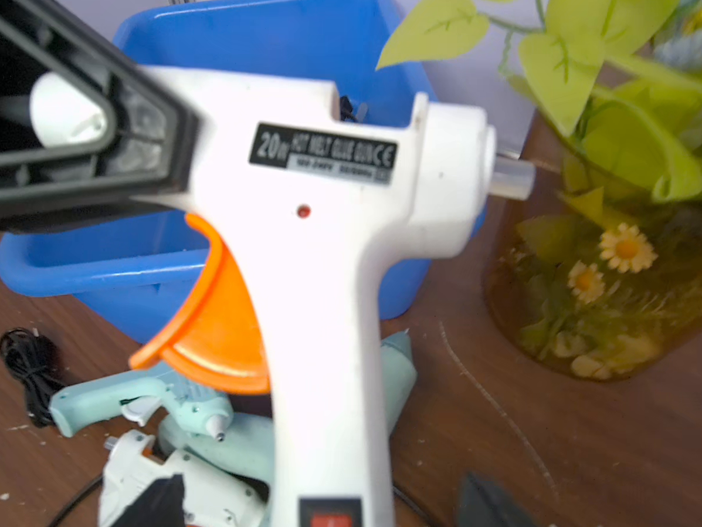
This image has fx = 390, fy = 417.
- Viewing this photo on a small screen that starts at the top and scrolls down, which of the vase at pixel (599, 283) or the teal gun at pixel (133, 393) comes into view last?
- The teal gun
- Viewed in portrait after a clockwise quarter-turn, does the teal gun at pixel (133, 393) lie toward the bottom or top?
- Top
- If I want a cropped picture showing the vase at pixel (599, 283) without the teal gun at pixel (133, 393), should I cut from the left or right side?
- Left
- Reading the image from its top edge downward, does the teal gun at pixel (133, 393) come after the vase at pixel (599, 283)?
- Yes
